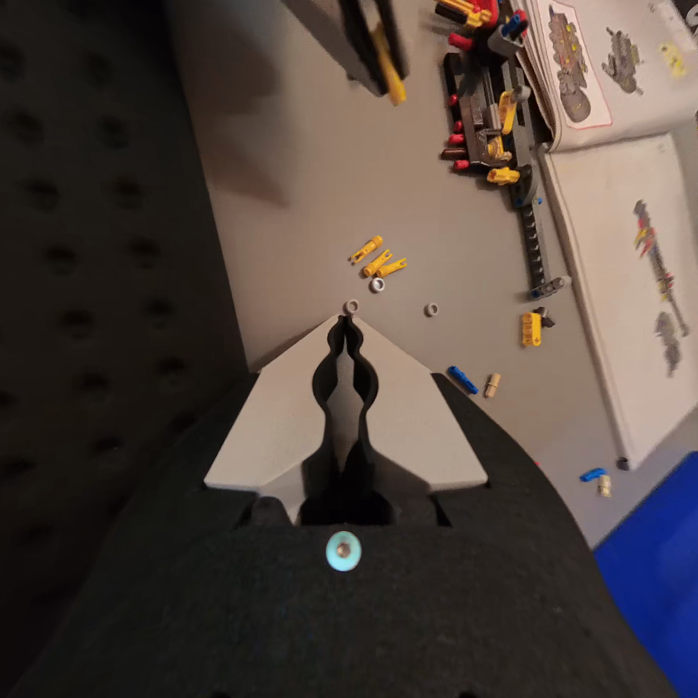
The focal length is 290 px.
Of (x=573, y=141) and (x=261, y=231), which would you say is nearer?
(x=261, y=231)

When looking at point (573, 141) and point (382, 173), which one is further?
point (573, 141)

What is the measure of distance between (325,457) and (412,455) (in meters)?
0.022

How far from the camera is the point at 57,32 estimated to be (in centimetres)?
9.7

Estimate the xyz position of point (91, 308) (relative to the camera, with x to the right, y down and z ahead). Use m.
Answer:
(-0.087, -0.014, 0.099)

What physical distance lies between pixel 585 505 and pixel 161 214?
32.8 centimetres

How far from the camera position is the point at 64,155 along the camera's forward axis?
9.7cm

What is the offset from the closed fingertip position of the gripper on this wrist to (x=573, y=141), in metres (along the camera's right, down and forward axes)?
(0.165, -0.136, 0.062)

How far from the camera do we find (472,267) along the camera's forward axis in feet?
0.627

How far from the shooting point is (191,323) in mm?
111

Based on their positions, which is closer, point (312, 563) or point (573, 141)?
point (312, 563)

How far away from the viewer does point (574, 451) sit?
0.736 ft

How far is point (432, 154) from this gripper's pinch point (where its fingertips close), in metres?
0.121

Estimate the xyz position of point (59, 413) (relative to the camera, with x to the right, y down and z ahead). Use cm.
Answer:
(-9.4, 2.1, 9.5)

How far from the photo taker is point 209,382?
113 mm

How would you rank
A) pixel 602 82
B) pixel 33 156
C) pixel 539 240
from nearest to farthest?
pixel 33 156, pixel 539 240, pixel 602 82

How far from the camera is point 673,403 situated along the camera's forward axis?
27.6 centimetres

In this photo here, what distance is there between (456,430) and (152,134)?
145 mm

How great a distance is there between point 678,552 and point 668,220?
28.3 cm

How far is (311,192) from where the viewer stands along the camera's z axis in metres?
0.151

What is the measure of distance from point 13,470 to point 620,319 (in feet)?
1.218

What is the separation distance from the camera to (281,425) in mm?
78

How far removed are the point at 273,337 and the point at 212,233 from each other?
5.1cm

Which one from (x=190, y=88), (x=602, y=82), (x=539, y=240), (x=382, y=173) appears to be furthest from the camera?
(x=602, y=82)

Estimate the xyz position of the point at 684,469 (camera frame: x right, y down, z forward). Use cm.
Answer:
(31.5, 11.3, 27.6)

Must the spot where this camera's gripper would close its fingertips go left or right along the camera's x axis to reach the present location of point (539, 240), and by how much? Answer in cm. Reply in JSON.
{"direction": "right", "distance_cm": 13.3}

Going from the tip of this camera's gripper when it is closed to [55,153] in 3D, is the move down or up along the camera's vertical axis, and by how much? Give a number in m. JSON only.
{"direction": "up", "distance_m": 0.049}
